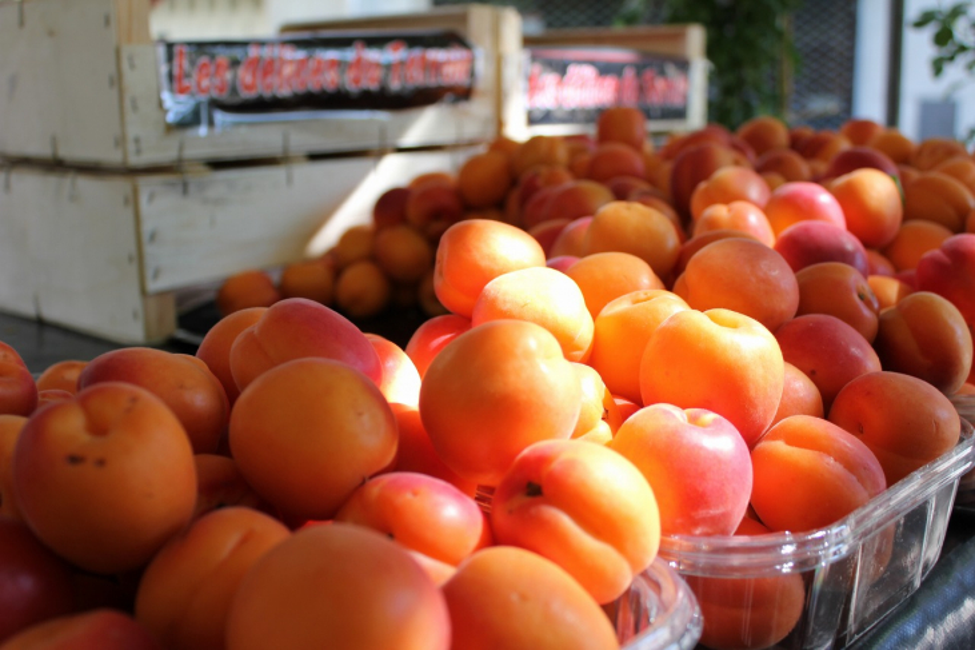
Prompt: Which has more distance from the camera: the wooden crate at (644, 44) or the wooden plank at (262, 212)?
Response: The wooden crate

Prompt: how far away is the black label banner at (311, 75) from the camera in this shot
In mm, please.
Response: 1039 millimeters

